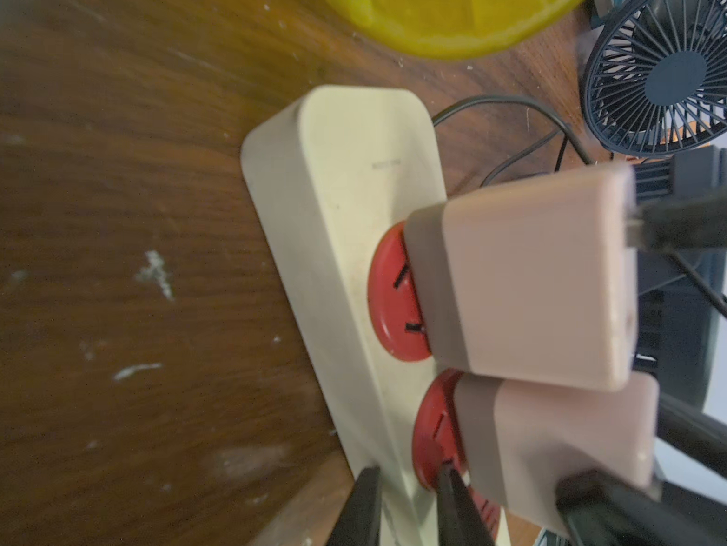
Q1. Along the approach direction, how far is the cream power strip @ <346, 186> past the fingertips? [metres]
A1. The cream power strip @ <346, 186> is 0.016m ahead.

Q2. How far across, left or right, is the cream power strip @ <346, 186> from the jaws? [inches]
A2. About 0.6in left.

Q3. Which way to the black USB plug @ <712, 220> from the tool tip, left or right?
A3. Looks like right.

